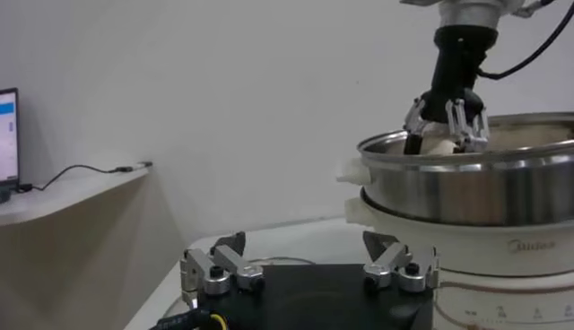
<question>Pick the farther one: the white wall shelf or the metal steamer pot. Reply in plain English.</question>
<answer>The more distant is the white wall shelf.</answer>
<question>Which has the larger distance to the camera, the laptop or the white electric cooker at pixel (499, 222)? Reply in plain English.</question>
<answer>The farther one is the laptop.</answer>
